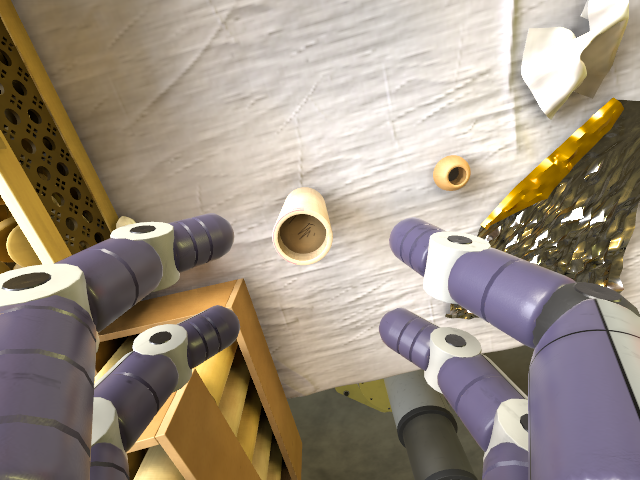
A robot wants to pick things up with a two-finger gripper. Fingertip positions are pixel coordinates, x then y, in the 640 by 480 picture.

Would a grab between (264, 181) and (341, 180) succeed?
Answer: No

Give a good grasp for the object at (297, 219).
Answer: [[264, 222], [342, 229]]

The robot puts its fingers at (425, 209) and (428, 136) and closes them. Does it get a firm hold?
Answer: No

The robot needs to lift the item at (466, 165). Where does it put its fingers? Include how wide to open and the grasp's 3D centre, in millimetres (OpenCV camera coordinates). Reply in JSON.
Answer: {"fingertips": [[434, 197], [462, 145]], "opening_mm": 57, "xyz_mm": [130, -69, 341]}

